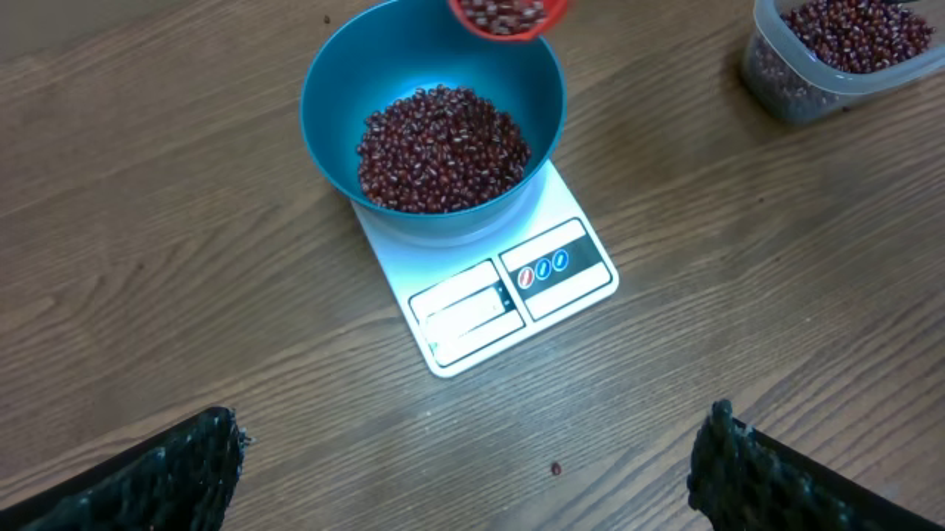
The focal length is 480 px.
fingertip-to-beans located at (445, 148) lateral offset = left 2.1 centimetres
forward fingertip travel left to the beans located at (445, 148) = 27.1 centimetres
